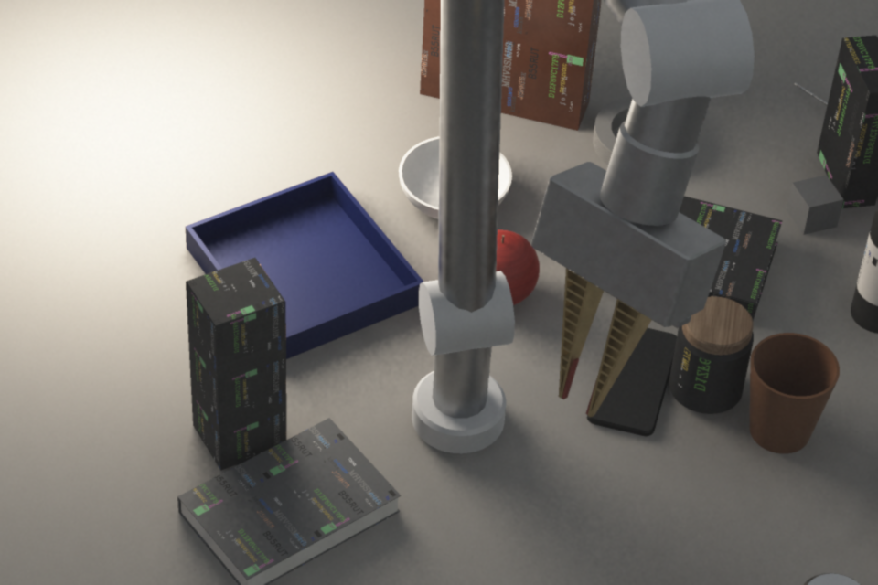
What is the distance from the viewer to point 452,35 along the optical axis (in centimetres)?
195.3

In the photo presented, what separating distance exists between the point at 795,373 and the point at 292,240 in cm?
56.7

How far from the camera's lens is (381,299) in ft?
7.704

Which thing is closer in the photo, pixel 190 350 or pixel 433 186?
pixel 190 350

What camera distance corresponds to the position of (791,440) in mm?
2247

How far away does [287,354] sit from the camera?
2.323 m

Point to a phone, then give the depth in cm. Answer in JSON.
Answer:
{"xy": [639, 387], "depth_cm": 231.1}

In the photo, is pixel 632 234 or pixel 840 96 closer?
pixel 632 234

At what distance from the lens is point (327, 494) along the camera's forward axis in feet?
7.128

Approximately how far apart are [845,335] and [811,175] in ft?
0.825

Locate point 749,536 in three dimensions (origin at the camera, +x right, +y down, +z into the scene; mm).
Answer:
(304, 239, 2191)

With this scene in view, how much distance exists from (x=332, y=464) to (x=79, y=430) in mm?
264

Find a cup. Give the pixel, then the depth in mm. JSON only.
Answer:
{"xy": [789, 389], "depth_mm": 2289}

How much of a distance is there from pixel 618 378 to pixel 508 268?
163mm

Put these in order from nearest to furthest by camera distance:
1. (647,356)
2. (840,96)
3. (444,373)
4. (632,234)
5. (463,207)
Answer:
1. (632,234)
2. (463,207)
3. (444,373)
4. (647,356)
5. (840,96)

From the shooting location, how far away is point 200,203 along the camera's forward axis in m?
2.486

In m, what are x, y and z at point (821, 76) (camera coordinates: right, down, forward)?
(0.460, -0.260, 2.688)

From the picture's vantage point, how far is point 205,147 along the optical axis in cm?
255.0

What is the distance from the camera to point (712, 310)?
225.8cm
